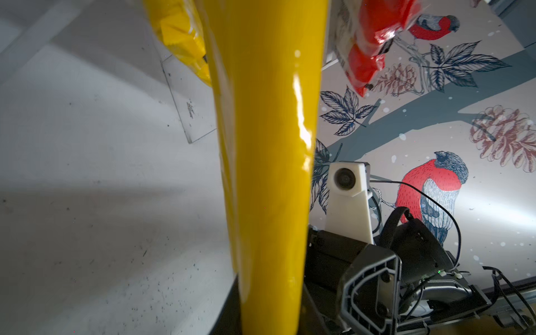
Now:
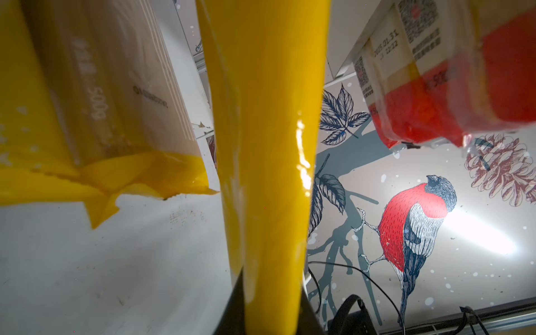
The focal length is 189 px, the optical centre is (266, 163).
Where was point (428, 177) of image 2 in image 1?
[436, 153]
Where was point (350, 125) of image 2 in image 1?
[358, 117]
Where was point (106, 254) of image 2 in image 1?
[189, 186]
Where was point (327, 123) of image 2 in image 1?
[338, 118]
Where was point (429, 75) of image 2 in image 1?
[354, 38]
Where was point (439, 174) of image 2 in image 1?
[447, 150]
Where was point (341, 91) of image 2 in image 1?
[346, 91]
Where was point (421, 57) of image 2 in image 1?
[351, 31]
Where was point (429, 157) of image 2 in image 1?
[433, 136]
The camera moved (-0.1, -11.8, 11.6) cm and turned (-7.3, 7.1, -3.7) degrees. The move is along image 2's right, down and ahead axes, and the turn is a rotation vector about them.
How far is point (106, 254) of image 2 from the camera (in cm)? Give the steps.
In image 1: (189, 186)
Lens distortion: small, but non-square pixels can throw off triangulation
Depth ≈ 22.8 cm
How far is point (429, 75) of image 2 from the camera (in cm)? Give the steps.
In image 1: (354, 38)
Lens distortion: small, but non-square pixels can throw off triangulation
Depth ≈ 10.2 cm
